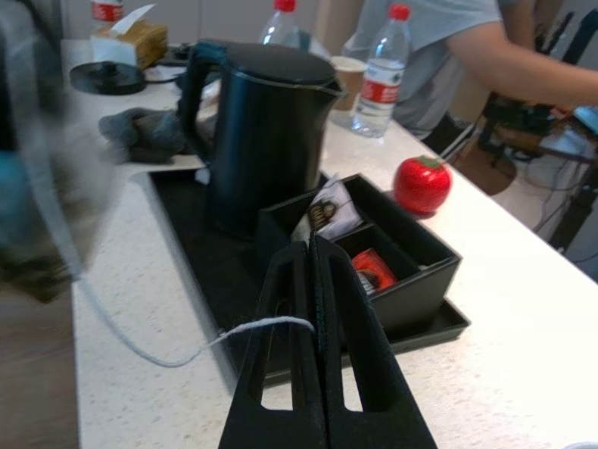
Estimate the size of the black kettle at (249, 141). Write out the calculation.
Physical size ~ 21.1 cm
Edges: (227, 231), (273, 46)
Size in pixels = sqrt((273 - 227)**2 + (231 - 46)**2) = 191 px
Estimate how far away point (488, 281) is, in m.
0.57
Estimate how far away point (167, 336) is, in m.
0.44
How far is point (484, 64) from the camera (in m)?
1.03
